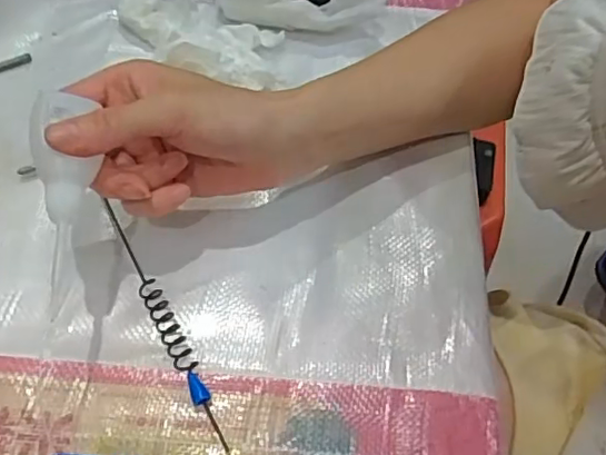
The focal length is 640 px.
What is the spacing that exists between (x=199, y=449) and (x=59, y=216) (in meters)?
0.13

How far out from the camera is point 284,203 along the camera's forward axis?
402 millimetres

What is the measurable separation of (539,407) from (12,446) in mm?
337

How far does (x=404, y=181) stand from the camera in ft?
1.39

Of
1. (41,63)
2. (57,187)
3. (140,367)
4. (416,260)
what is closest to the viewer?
(57,187)

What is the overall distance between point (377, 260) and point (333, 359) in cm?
7.2

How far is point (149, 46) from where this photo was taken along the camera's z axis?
475 mm

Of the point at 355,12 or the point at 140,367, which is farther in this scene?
the point at 355,12

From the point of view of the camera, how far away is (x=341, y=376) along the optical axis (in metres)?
0.34

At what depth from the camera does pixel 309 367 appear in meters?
0.34

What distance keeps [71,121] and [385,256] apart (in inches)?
7.59

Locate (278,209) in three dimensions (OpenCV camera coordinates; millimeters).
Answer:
(-15, -11, 400)

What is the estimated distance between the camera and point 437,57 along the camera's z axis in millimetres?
406

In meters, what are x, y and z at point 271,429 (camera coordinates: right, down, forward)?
(-0.016, 0.102, 0.320)

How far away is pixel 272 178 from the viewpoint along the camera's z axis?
36.4 centimetres

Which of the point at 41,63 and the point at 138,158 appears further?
the point at 41,63

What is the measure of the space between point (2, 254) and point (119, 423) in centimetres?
12.8

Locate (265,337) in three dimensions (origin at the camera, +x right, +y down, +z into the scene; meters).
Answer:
(-0.021, 0.061, 0.351)

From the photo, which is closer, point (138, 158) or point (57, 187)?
point (57, 187)

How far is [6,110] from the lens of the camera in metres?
0.42

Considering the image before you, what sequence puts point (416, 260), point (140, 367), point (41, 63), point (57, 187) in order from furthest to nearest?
1. point (41, 63)
2. point (416, 260)
3. point (140, 367)
4. point (57, 187)

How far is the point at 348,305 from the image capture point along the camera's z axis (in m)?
0.37

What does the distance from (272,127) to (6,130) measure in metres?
0.19
